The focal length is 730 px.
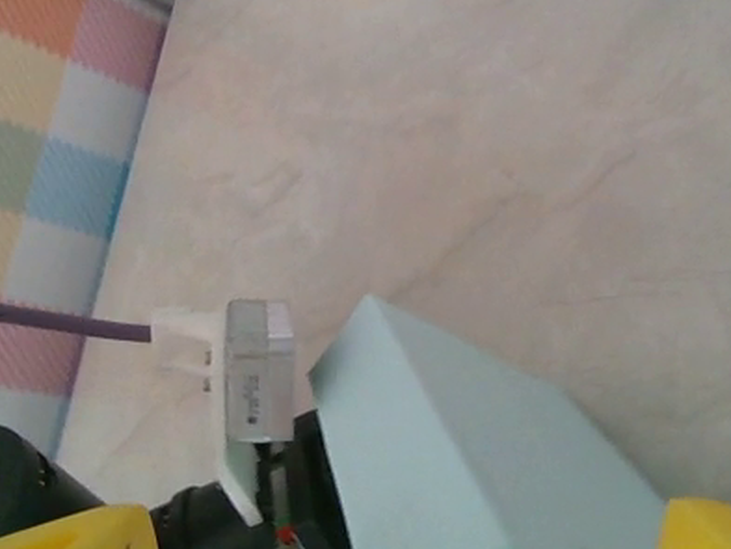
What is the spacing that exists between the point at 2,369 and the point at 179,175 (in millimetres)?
281

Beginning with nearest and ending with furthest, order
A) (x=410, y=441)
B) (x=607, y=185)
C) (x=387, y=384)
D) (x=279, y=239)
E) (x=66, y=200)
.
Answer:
(x=410, y=441), (x=387, y=384), (x=607, y=185), (x=279, y=239), (x=66, y=200)

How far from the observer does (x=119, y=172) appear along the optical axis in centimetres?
82.5

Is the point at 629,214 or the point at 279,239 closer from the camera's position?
the point at 629,214

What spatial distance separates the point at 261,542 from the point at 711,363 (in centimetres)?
17.9

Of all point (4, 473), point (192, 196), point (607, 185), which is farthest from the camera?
point (192, 196)

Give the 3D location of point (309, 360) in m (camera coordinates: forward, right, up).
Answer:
(0.455, -0.034, -0.053)

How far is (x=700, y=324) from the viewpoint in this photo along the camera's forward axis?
274 millimetres

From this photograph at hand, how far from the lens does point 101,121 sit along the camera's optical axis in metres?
0.810

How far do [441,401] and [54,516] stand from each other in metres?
0.138

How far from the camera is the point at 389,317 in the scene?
0.263 metres

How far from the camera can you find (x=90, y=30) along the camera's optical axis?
0.801 m

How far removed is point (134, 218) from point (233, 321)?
19.60 inches

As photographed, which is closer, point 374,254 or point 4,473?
point 4,473

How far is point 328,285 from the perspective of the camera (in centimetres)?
45.8

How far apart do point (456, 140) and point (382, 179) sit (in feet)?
0.196

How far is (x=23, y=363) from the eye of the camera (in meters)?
0.762

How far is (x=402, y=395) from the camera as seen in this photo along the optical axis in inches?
8.45

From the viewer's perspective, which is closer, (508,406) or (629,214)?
(508,406)

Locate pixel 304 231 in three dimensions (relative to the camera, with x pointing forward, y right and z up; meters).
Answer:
(0.494, -0.041, 0.029)

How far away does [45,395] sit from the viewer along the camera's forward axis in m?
0.775

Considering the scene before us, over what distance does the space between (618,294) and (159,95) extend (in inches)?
23.16

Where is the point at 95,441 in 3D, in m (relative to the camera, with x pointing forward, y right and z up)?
(0.665, -0.241, -0.150)
